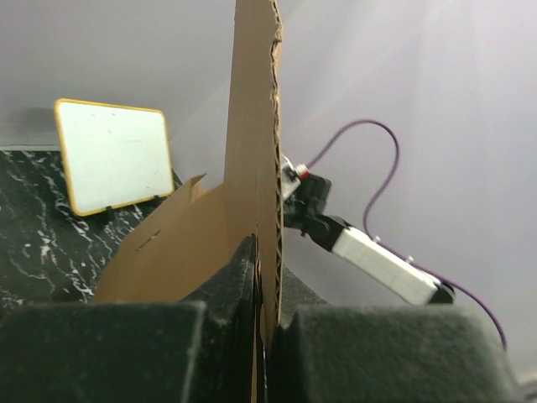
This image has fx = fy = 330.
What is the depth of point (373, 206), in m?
0.799
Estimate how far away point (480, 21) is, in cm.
65.1
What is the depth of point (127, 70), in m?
0.677
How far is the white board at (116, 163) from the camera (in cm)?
67.6
